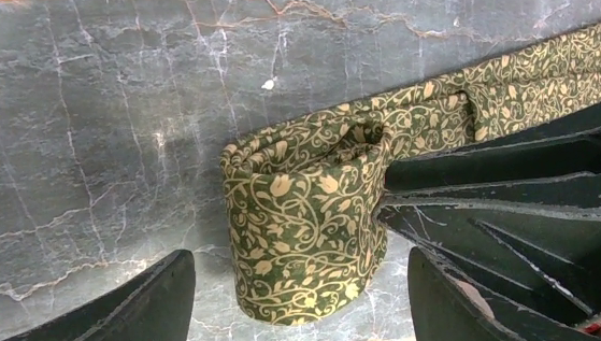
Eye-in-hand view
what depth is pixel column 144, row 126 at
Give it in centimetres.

15.2 cm

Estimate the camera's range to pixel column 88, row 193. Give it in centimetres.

14.6 cm

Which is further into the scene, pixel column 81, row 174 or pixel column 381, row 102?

pixel column 381, row 102

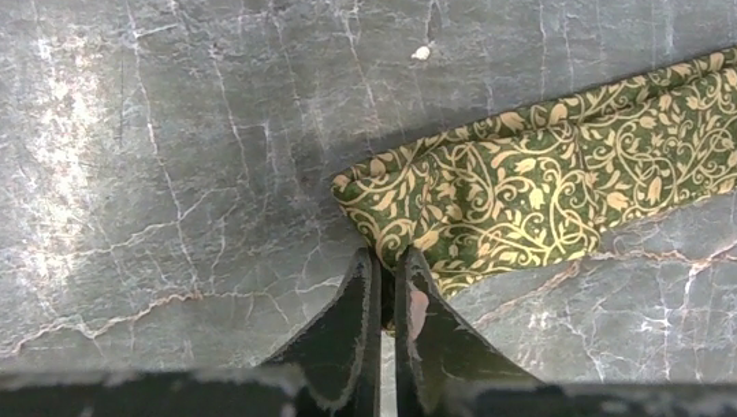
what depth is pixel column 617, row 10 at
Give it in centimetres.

16.7 cm

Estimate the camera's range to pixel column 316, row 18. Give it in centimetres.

14.5 cm

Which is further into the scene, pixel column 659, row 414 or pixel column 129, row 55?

pixel column 129, row 55

